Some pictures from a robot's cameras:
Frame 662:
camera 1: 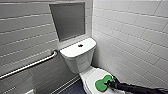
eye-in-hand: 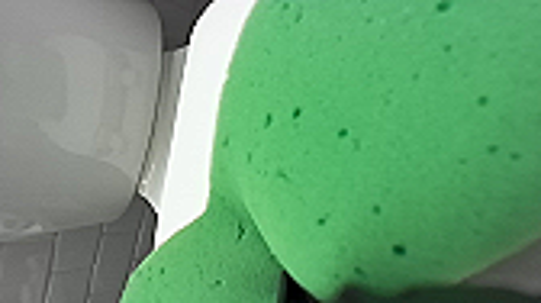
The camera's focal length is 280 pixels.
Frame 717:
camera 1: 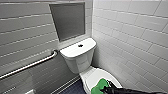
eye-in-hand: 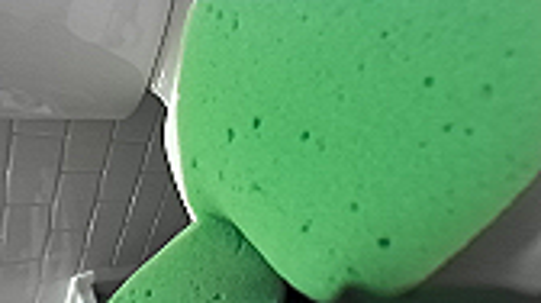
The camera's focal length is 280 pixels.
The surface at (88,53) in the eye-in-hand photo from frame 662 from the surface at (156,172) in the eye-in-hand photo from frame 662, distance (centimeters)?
16.4 cm
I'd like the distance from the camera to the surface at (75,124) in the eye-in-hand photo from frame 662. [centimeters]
33.6 cm
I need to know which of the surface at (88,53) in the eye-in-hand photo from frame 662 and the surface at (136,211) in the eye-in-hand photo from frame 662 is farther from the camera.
the surface at (136,211) in the eye-in-hand photo from frame 662
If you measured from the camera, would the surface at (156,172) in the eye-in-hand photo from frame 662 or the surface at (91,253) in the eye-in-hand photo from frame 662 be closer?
the surface at (156,172) in the eye-in-hand photo from frame 662
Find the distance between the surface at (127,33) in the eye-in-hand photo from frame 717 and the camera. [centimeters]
33.5 cm
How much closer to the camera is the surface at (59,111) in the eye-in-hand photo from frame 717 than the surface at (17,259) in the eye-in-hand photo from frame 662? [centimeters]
12.4 cm
